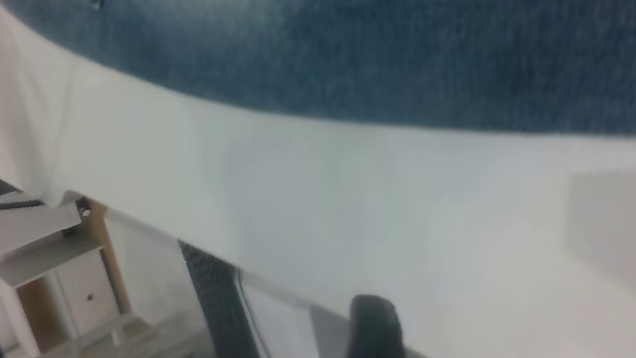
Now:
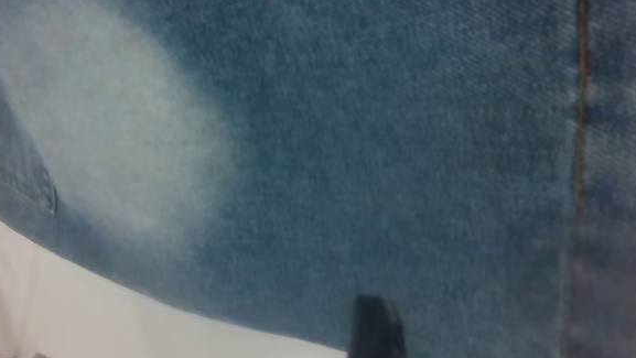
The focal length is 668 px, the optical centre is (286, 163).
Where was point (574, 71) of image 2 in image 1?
out of view
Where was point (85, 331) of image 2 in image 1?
[126, 157]
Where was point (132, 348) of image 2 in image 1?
[182, 171]
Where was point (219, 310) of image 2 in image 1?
[304, 103]
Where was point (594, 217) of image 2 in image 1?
out of view
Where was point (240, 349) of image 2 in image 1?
[319, 159]
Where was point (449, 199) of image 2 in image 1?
out of view
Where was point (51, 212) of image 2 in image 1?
[95, 6]
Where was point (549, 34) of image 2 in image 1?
out of view
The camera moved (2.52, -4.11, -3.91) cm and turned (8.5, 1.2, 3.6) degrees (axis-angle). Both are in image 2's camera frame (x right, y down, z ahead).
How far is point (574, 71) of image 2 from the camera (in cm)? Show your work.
Same point in image 1: out of view, so can't triangulate
Depth by eye ≈ 13.1 cm
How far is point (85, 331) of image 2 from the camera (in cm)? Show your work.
Same point in image 1: (126, 157)
Lens distortion: small
Corrected for the turn = (126, 157) rotated by (-8.5, -1.2, -3.6) degrees = (112, 268)
Parallax in y = 268 − 331 = -63 px
Pixels from centre = 268 − 163 = 105 px
Depth = (focal length × move down − pixels from centre × move ahead) ÷ parallax = (668 × (-4.11) − 105 × (-3.91)) ÷ (-63) = (-2745.48 − (-410.55)) ÷ (-63) = -2334.93 ÷ (-63) = 37.1 cm
